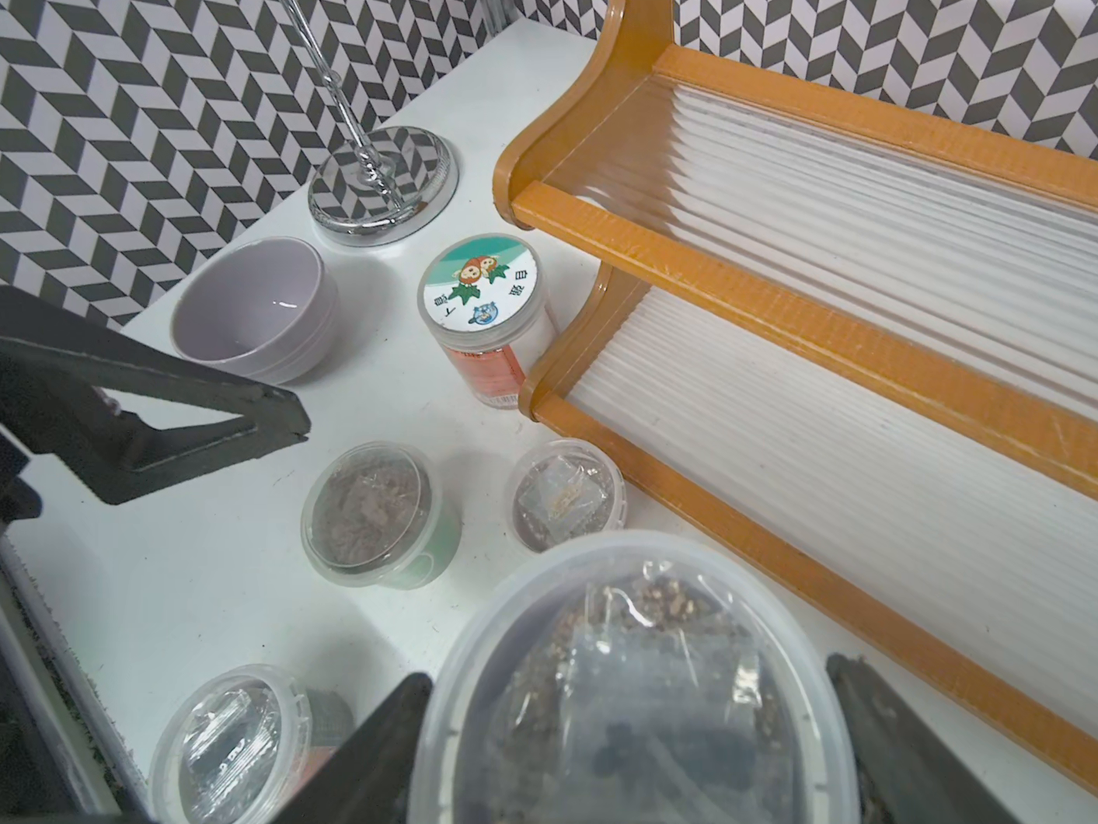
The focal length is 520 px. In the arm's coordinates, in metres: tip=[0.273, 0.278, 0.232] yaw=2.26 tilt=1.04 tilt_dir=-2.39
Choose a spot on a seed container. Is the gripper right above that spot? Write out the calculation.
Seed container: at (636, 694)
Going straight down, the gripper lands at: (621, 686)
Error right in the picture ~ 0.003 m
Error up in the picture ~ -0.003 m
Picture right, in the arm's axes = (cos(yaw), sin(yaw)) = (cos(2.26), sin(2.26)) = (-0.636, 0.772)
Picture up, in the arm's axes = (-sin(yaw), cos(yaw)) = (-0.772, -0.636)
Move = error right * picture right + error up * picture up = 0.003 * (-0.636, 0.772) + (-0.003) * (-0.772, -0.636) = (0.000, 0.004) m
Goal = tip + move = (0.273, 0.278) + (0.000, 0.004) = (0.273, 0.282) m
Length of the move = sqrt(0.000**2 + 0.004**2) = 0.004 m
Lined up (within 0.02 m)? 0.004 < 0.02, so yes
